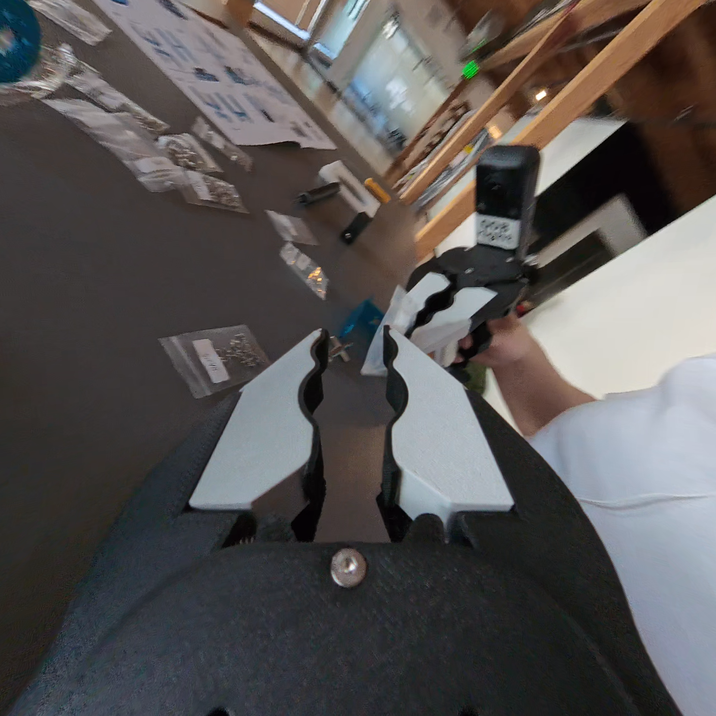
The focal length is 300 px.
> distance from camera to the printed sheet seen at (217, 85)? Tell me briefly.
Roughly 16.1 in.
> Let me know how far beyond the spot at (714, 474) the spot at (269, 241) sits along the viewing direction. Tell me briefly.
About 4.4 in.
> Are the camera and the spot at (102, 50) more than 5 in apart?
yep
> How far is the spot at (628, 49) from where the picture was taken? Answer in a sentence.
The depth is 74.4 in.
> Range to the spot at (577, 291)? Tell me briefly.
About 113.8 in.
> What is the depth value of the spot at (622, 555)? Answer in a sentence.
It's about 7.4 in away.
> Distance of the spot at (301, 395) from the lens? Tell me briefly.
3.6 in from the camera.
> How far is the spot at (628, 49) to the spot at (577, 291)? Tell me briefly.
Around 66.3 in.
